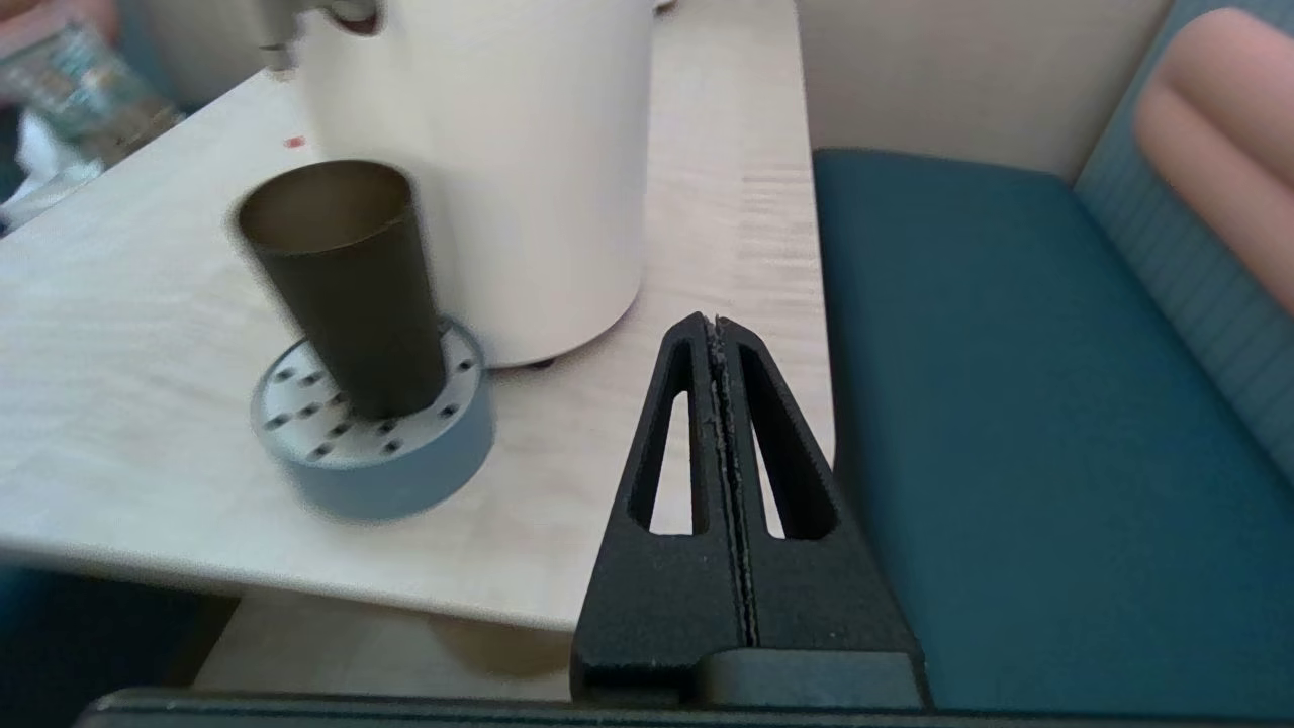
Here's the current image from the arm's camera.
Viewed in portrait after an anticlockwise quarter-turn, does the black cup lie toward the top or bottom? bottom
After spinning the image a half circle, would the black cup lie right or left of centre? right
